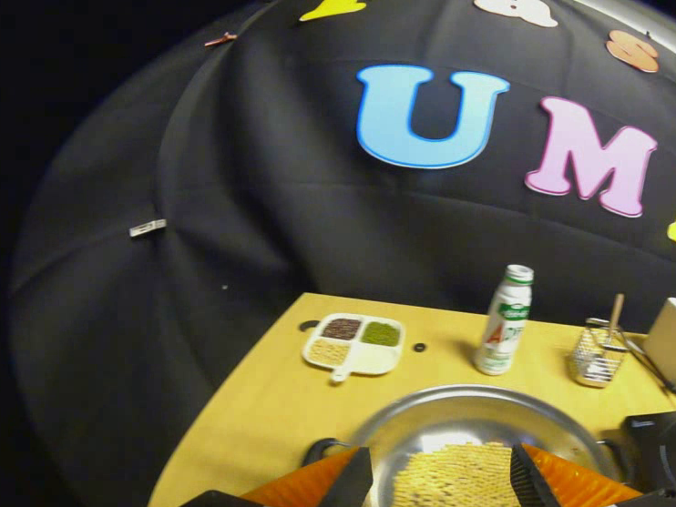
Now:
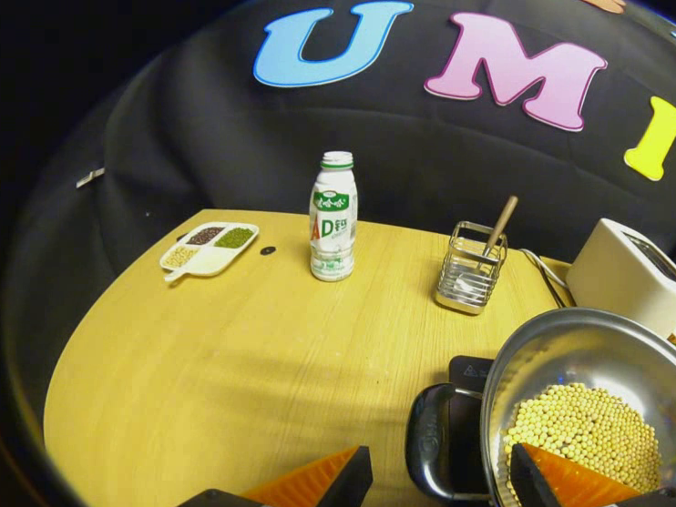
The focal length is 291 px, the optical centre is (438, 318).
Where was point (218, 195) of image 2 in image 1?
[325, 279]
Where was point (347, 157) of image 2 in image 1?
[527, 273]
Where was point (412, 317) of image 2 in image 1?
[567, 397]
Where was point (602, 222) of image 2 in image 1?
[669, 301]
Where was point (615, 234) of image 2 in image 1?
out of view
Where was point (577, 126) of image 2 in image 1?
[637, 212]
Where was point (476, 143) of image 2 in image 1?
[567, 237]
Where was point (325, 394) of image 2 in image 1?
hidden
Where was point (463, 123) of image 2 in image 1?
[555, 218]
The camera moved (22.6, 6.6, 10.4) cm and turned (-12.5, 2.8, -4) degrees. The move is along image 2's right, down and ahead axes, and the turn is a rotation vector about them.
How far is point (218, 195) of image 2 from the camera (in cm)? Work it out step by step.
In image 1: (325, 279)
Lens distortion: too large to triangulate
Depth by eye ≈ 47.6 cm
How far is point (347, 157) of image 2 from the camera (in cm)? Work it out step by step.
In image 1: (527, 273)
Lens distortion: too large to triangulate
Depth by eye ≈ 29.0 cm
